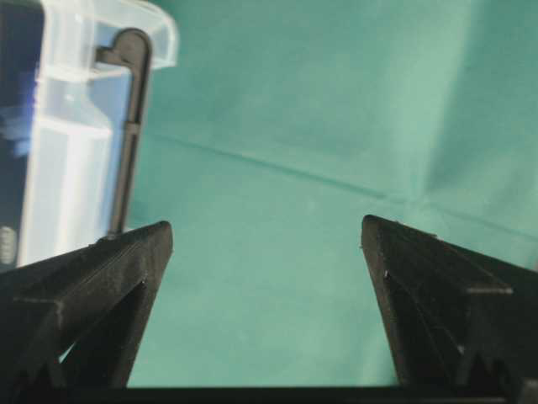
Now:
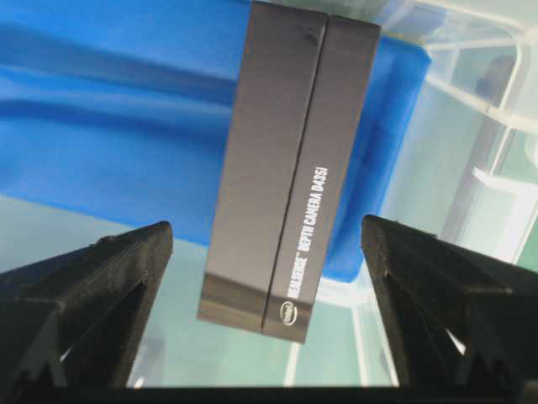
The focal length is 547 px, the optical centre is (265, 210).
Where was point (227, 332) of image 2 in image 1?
hidden
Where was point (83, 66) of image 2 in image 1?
out of view
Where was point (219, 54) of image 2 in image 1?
out of view
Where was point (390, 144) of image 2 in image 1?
hidden
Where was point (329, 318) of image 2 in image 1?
hidden
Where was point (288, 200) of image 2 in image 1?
out of view
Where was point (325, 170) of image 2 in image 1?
out of view
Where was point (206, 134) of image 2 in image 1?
out of view
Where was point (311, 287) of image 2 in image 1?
out of view
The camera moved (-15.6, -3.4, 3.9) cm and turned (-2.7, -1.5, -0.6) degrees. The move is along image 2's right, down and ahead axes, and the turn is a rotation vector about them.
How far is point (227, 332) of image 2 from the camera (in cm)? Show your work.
Match in image 1: hidden, so can't triangulate
Depth by eye ≈ 38.7 cm
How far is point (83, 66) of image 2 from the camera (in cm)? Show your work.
Match in image 1: out of view, so can't triangulate
Depth by eye ≈ 31.1 cm
